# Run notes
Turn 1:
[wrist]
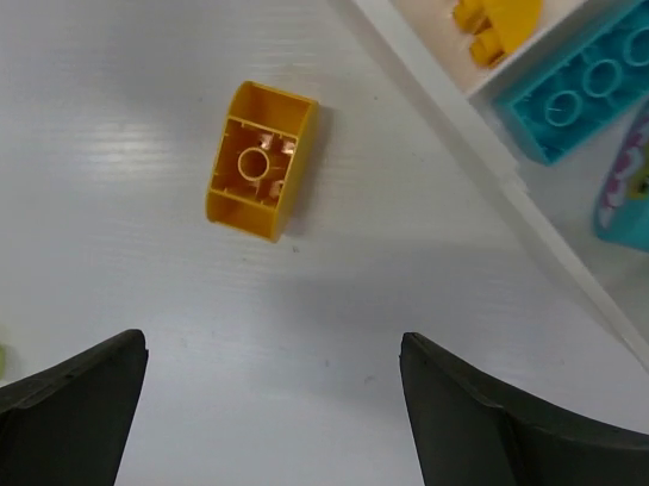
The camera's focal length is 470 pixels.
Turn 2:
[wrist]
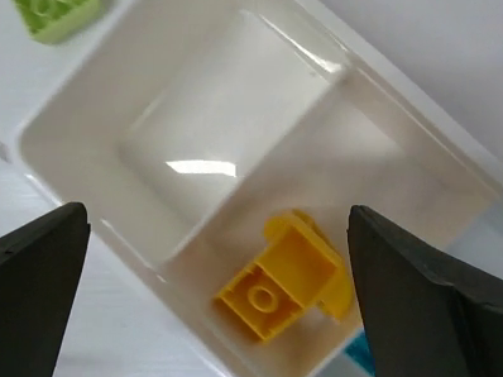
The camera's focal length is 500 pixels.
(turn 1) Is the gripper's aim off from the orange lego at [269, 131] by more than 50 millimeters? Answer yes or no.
No.
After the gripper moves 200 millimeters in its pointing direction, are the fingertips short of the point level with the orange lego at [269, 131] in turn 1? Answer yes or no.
No.
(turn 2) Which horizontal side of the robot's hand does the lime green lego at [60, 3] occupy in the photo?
Left.
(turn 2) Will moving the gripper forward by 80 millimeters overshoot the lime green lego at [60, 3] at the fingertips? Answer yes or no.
No.
